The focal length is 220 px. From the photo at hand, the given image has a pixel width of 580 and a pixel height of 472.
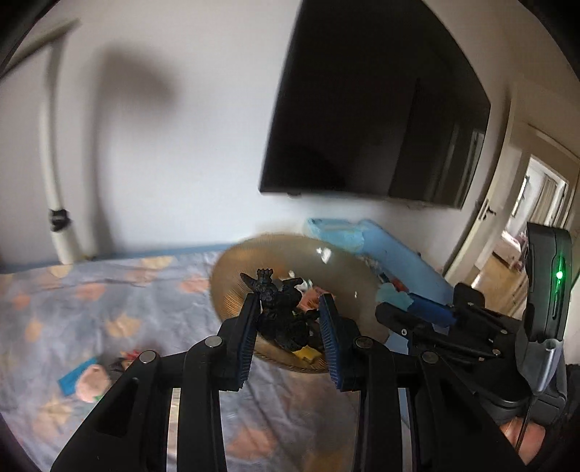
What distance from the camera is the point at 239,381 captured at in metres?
0.067

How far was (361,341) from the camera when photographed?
76 mm

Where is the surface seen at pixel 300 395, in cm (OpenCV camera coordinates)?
(1.7, 19.0, 22.7)

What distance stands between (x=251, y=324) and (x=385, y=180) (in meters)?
0.439

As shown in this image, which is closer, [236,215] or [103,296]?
[103,296]

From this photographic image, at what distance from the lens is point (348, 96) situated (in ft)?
0.930

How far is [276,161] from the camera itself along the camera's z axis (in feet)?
0.996

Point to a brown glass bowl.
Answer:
(232, 275)

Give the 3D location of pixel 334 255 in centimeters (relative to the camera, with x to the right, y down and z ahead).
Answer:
(8.7, 2.5, 40.2)

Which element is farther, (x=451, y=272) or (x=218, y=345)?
(x=451, y=272)

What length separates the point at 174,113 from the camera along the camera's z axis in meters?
0.276

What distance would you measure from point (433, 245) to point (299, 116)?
45.26 inches

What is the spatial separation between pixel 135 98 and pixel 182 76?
8.1 cm

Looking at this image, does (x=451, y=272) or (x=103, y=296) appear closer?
(x=103, y=296)

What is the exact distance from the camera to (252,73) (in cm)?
28.9

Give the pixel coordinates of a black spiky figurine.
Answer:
(279,309)

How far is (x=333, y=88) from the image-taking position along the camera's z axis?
0.267 meters

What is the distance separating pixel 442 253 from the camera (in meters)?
1.275

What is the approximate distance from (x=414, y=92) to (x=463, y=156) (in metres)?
0.424
